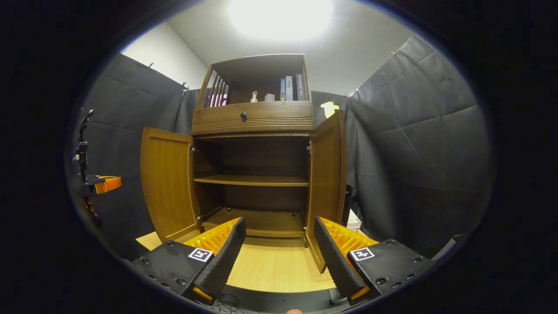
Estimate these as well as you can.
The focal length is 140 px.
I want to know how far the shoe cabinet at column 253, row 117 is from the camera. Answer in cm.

Roughly 55.8 cm from the viewpoint.

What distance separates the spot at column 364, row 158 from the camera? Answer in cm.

The spot at column 364, row 158 sits about 107.0 cm away.

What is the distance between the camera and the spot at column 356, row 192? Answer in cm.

Its depth is about 112.4 cm.

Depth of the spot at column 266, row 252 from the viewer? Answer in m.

0.529 m or so.

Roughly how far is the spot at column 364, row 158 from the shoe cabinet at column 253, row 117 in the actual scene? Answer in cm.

Roughly 100.5 cm.

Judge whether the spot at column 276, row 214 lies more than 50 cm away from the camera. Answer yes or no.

yes

